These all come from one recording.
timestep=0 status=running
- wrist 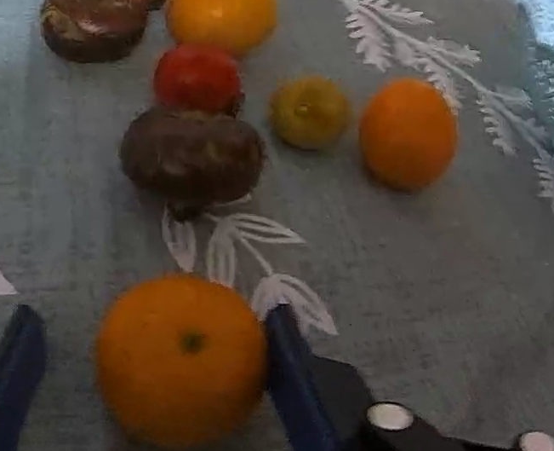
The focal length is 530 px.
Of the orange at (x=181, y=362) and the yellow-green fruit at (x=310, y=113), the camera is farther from the yellow-green fruit.
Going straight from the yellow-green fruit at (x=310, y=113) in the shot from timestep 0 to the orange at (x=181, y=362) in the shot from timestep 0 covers 10.4 cm.
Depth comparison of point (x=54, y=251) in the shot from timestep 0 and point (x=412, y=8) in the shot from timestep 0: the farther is point (x=412, y=8) in the shot from timestep 0.
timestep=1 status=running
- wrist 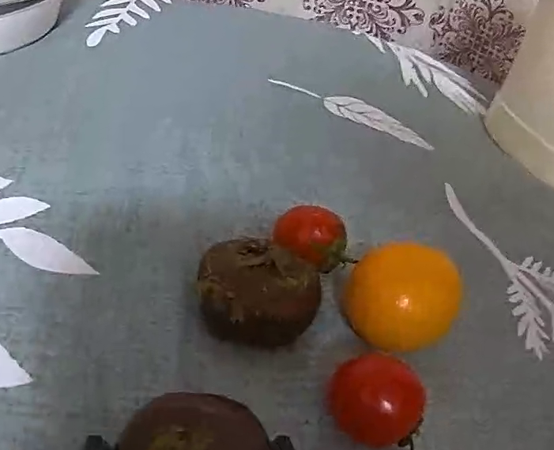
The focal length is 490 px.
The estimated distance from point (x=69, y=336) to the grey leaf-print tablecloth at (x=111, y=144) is 11.2 cm.
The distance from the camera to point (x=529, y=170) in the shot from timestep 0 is 23.3 cm.
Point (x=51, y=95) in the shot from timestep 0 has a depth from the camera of 16.5 cm.
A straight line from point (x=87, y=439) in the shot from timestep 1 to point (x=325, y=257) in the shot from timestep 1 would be 10.4 cm long.
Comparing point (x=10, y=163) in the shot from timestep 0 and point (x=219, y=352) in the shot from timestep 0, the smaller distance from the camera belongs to point (x=219, y=352) in the shot from timestep 0.
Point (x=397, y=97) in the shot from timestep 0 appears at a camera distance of 18.0 cm.
